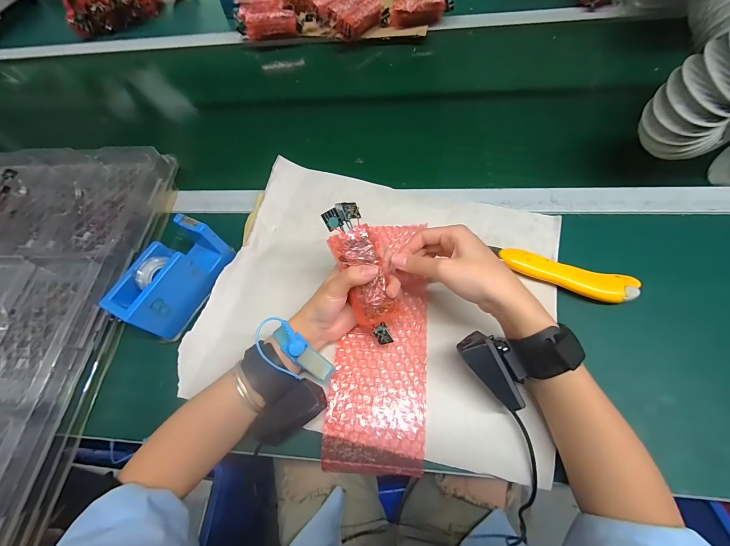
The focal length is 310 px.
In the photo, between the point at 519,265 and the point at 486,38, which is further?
the point at 486,38

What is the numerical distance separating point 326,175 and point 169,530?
40.7cm

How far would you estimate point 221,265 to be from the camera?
39.8cm

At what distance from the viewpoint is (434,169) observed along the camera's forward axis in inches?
18.96

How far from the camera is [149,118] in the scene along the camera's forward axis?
1270mm

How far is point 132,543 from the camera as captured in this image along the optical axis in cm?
21.8

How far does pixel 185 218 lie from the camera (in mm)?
365

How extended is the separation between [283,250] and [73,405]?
280 millimetres

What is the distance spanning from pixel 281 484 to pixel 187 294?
35.7 cm

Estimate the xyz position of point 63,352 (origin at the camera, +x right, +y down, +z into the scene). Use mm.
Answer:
(-325, 86, 337)

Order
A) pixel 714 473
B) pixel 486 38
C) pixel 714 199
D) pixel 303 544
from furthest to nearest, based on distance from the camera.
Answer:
pixel 486 38, pixel 303 544, pixel 714 199, pixel 714 473

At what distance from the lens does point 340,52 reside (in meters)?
0.66

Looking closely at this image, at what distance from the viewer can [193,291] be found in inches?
14.68

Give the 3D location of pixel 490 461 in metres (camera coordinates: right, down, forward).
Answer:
(0.117, 0.176, 0.290)

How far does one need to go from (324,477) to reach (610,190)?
59.5 centimetres

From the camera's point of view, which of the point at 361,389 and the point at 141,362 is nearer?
the point at 361,389

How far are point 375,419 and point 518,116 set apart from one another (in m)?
0.49

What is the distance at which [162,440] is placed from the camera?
0.28 metres

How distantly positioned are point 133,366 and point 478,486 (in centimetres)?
51.5

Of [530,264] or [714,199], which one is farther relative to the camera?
[714,199]

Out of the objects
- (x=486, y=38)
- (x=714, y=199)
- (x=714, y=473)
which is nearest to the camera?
(x=714, y=473)

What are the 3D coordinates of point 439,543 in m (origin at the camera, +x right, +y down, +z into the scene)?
(0.104, 0.380, 0.437)

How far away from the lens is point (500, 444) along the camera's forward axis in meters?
0.29
